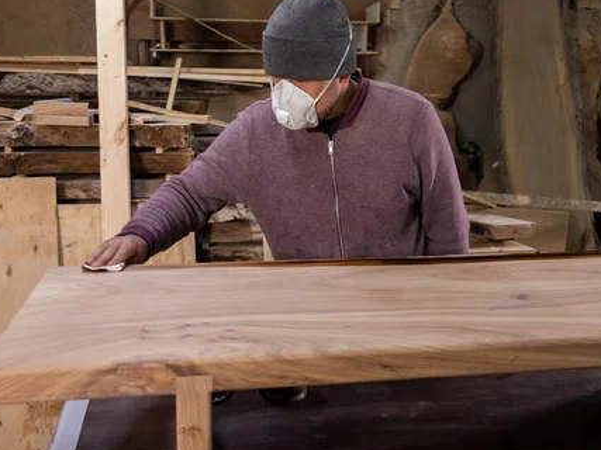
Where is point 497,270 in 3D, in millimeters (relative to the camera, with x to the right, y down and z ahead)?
(431, 100, 1532)

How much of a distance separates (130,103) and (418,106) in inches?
74.6

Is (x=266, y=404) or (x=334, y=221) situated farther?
(x=334, y=221)

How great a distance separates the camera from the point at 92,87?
3.92 m

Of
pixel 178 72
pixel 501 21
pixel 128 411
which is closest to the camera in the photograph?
pixel 128 411

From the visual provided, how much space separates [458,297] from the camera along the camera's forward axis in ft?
4.30

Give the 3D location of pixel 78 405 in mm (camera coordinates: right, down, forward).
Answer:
(-518, 421, 1644)

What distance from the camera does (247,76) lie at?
4065mm

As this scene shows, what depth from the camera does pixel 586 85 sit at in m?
5.17

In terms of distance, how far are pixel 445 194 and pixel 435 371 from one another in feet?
3.87

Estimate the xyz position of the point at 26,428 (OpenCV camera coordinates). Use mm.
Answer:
(-1330, 986, 3425)

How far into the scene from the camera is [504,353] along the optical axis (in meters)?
1.05

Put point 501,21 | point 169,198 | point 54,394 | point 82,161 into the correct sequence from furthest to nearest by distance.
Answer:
point 501,21, point 82,161, point 169,198, point 54,394

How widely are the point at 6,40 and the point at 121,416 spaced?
170 inches

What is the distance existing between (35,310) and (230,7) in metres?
4.33

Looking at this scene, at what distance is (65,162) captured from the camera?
3.30 m

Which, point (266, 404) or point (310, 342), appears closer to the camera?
point (310, 342)

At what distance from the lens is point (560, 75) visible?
15.9 ft

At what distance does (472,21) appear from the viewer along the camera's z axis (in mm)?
5235

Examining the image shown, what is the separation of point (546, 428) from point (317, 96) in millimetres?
1032

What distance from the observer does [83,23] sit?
5160mm

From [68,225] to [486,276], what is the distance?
243cm

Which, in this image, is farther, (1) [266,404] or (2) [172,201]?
(2) [172,201]
